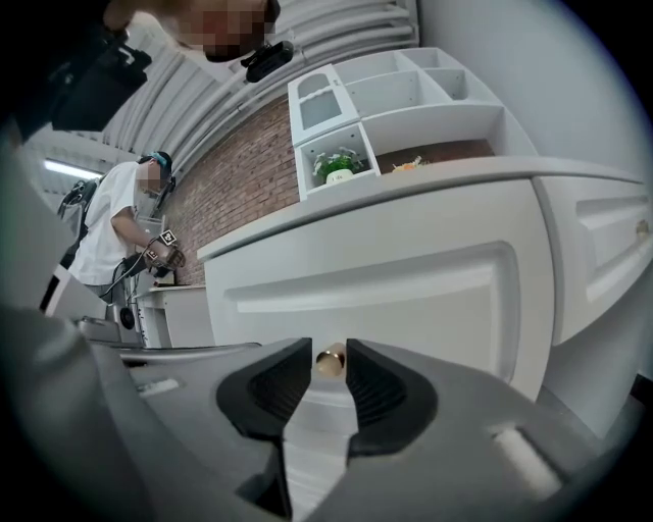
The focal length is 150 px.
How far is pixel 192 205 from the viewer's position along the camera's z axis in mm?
1437

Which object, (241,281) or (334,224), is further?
(241,281)

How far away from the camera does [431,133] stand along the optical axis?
0.512 m

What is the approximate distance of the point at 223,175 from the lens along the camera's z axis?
122.3 centimetres

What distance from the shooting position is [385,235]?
4.02 inches

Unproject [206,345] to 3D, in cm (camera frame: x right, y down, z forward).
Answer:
(-58.2, 40.4, 57.6)

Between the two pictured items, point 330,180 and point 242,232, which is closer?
point 242,232

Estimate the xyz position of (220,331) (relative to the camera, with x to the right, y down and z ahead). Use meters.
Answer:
(-0.141, 0.094, 0.171)

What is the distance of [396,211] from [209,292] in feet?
0.779

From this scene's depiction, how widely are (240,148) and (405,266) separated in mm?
1776

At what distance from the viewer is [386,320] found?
0.355 feet

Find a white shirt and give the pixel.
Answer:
(109,231)

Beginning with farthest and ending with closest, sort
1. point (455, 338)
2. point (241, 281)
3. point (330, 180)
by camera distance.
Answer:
1. point (330, 180)
2. point (241, 281)
3. point (455, 338)

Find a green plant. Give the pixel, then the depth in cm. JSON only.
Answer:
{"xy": [339, 166], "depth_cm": 54.3}

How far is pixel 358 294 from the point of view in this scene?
11.6 cm

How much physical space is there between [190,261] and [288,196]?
1.408 metres

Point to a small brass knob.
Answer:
[329,360]

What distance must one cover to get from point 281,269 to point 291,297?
0.085 feet

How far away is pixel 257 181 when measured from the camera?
1.047 meters

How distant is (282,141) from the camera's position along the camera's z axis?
99.4cm
